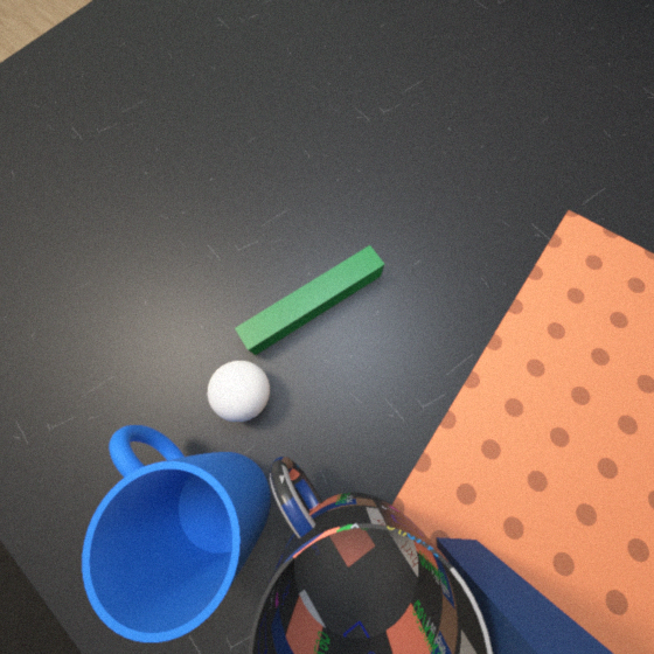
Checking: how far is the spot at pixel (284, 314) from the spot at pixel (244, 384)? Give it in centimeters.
6 centimetres
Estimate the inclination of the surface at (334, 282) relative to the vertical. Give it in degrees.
90°
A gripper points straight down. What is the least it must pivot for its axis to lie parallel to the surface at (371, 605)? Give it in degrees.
90°
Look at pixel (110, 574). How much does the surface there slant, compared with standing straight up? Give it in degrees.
0°
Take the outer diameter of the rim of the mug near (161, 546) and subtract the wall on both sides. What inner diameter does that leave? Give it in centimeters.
7 centimetres
